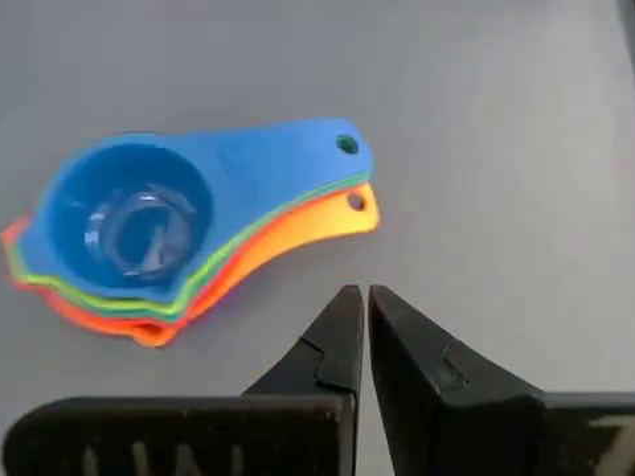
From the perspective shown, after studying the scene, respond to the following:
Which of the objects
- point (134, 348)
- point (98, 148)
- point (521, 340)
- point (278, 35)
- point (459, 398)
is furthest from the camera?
point (278, 35)

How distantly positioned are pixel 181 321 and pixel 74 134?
14.0 cm

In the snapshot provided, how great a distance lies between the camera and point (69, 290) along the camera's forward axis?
144 millimetres

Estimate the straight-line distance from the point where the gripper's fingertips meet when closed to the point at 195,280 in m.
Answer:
0.069

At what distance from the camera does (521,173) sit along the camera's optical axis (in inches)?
10.47

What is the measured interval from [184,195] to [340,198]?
0.208 ft

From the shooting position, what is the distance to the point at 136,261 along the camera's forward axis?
0.162m

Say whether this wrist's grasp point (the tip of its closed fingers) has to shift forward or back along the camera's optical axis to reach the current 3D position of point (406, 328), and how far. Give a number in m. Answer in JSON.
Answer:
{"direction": "back", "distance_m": 0.029}

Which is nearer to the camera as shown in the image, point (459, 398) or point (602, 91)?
point (459, 398)

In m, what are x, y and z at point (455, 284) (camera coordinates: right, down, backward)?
(0.077, 0.026, -0.238)

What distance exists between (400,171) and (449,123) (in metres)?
0.050

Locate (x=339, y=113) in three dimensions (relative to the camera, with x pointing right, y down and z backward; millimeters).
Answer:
(13, -75, -258)

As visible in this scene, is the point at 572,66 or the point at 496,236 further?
the point at 572,66

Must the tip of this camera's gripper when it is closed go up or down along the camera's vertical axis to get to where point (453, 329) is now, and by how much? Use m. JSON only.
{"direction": "down", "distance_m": 0.032}

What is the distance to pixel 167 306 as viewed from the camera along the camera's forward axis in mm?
147

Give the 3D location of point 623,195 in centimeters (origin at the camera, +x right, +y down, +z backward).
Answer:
(20.2, -2.8, -27.4)

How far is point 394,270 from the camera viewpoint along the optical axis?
23.5 centimetres

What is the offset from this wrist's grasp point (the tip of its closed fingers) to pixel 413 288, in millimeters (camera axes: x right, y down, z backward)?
(38, 10, -125)

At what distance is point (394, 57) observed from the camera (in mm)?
277

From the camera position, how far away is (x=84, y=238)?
0.511 feet

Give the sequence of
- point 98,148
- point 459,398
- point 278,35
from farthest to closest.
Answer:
1. point 278,35
2. point 98,148
3. point 459,398

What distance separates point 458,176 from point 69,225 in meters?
0.205

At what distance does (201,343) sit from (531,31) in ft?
1.004

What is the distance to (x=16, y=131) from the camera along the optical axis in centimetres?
22.5

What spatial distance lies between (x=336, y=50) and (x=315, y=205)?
0.465ft

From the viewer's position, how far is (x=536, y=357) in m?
0.233

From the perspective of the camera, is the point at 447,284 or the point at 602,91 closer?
the point at 447,284
